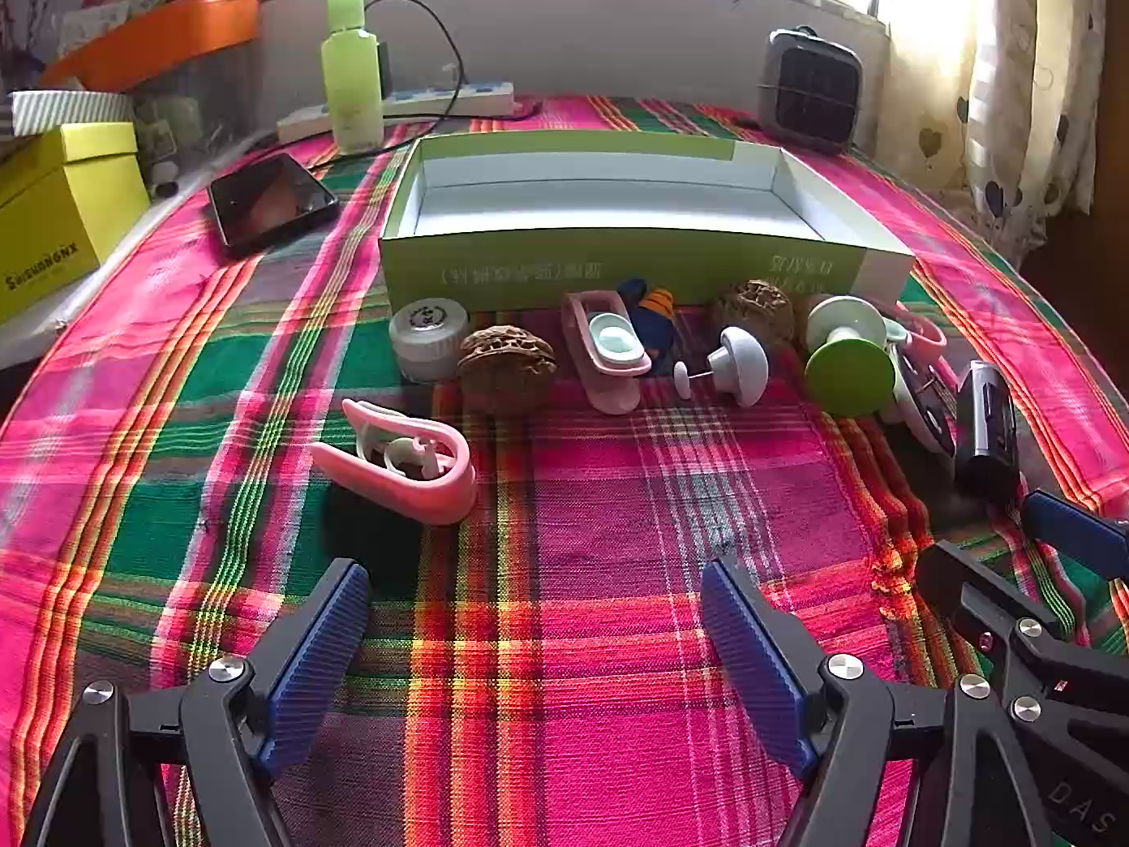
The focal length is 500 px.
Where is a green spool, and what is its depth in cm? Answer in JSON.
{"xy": [848, 361], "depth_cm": 14.2}
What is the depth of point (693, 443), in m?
0.150
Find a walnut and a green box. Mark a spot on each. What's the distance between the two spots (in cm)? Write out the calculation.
Walnut: pixel (508, 369), depth ~ 14.3 cm
Green box: pixel (617, 264), depth ~ 17.9 cm
Offset in the image plane ~ 6.0 cm
Depth offset = 17.9 - 14.3 = 3.6 cm
Total distance = sqrt(offset in the image plane**2 + depth offset**2) = sqrt(6.0**2 + 3.6**2) = 7.0 cm
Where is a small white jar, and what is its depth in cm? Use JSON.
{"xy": [428, 337], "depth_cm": 15.5}
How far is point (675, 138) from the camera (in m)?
0.268
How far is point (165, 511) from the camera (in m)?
0.131
